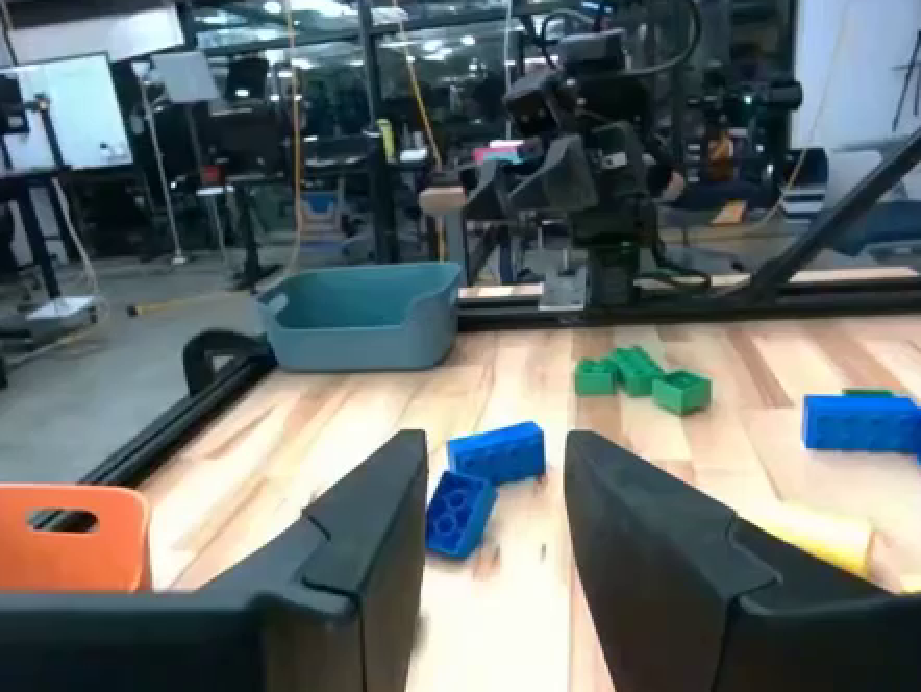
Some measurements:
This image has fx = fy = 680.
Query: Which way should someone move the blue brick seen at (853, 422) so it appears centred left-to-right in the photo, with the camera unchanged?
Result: left
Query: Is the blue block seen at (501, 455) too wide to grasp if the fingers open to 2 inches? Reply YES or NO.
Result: NO.
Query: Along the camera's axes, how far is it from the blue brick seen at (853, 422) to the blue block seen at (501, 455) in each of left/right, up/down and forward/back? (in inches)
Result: left 9.3; down 0.9; forward 0.0
